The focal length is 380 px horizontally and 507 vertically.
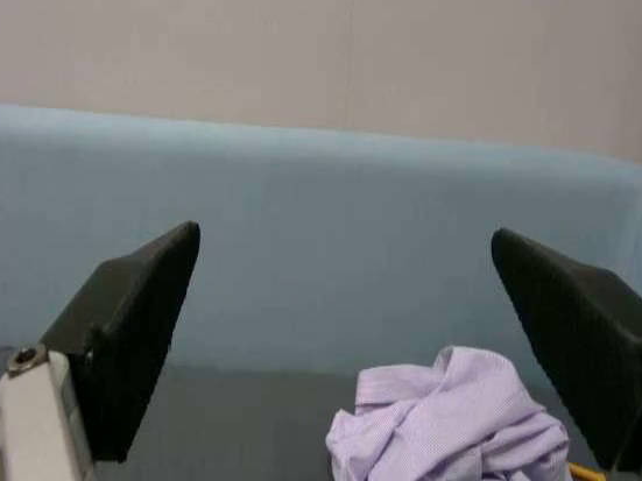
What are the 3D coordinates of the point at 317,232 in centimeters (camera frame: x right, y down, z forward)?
(-0.7, -1.2, 74.7)

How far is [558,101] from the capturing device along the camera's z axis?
755 millimetres

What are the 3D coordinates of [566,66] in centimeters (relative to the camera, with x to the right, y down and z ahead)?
(48.2, -25.5, 74.2)

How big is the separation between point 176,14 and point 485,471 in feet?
2.539

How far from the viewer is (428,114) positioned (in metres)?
0.762

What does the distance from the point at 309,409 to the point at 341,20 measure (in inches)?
21.45

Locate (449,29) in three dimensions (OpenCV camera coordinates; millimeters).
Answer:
(246, -303, 726)

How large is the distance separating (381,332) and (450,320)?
142mm

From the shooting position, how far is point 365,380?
58.9cm

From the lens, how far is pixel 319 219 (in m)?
0.742

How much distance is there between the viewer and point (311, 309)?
2.564ft

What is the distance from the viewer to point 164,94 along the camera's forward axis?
0.759m

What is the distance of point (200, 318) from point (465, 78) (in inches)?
25.70

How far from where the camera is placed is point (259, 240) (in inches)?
29.64

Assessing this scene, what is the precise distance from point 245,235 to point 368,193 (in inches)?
9.91

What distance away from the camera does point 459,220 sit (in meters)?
0.735

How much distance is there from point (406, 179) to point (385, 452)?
0.386 metres

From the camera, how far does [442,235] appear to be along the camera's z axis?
743 mm
